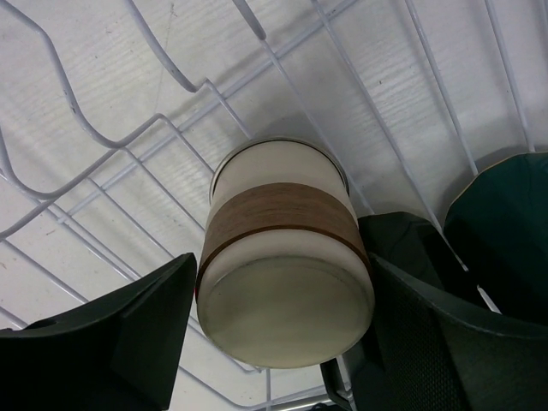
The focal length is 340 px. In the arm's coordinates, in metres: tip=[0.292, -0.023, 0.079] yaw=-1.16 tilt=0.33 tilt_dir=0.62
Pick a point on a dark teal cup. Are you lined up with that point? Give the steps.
Dark teal cup: pixel (505, 223)
Where the gripper would land: (277, 251)
Offset right in the image ≈ 0.108 m
Offset up in the image ≈ 0.004 m
Image right, in the arm's axes = (cos(yaw), sin(yaw)) = (cos(-1.16), sin(-1.16)) = (0.399, -0.917)
Image up, in the arm's axes = (-sin(yaw), cos(yaw)) = (0.917, 0.399)
Move = offset right × image right + offset up × image up = 0.108 × (0.399, -0.917) + 0.004 × (0.917, 0.399) = (0.047, -0.097) m
New position = tip + move = (0.292, -0.023) + (0.047, -0.097) = (0.339, -0.120) m
Distance to move = √(0.047² + (-0.097)²) = 0.108 m
Lined up (within 0.02 m)? 0.108 ≥ 0.02, so no
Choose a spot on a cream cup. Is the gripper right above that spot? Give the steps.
Cream cup: pixel (282, 232)
Where the gripper would land: (277, 251)
Offset right in the image ≈ 0.005 m
Offset up in the image ≈ 0.031 m
Image right, in the arm's axes = (cos(yaw), sin(yaw)) = (cos(-1.16), sin(-1.16)) = (0.399, -0.917)
Image up, in the arm's axes = (-sin(yaw), cos(yaw)) = (0.917, 0.399)
Move = offset right × image right + offset up × image up = 0.005 × (0.399, -0.917) + 0.031 × (0.917, 0.399) = (0.030, 0.008) m
New position = tip + move = (0.292, -0.023) + (0.030, 0.008) = (0.322, -0.015) m
Distance to move = √(0.030² + 0.008²) = 0.031 m
Lined up (within 0.02 m)? 0.031 ≥ 0.02, so no
